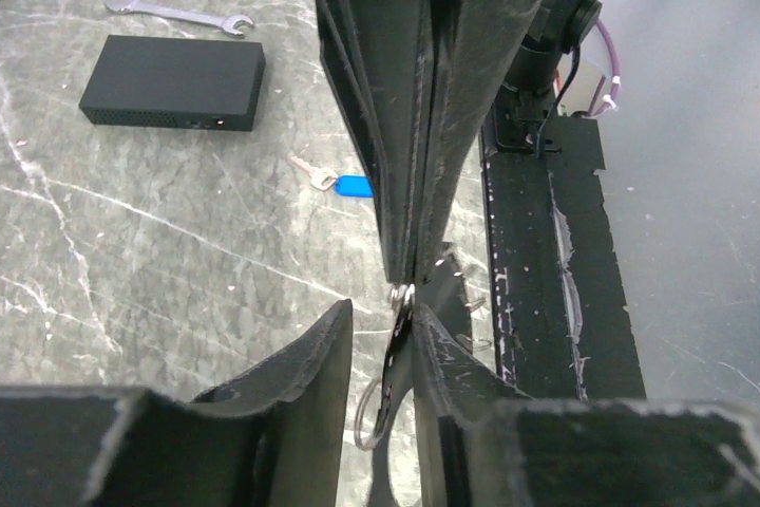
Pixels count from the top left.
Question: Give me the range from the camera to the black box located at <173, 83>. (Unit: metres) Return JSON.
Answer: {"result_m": 0.446}

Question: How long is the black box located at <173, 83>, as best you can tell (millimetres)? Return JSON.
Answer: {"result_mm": 164}

